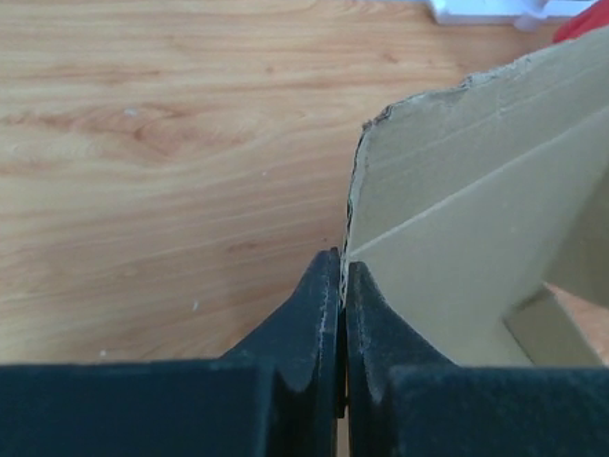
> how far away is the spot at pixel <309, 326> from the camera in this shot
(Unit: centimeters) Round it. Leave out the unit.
9
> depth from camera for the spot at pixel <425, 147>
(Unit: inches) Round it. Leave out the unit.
6
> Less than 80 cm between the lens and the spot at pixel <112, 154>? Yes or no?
Yes
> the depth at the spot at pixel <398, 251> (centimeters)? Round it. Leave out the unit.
18
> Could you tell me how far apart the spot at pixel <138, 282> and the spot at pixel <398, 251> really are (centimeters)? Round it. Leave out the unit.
24
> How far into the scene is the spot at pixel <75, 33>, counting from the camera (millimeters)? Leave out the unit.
435
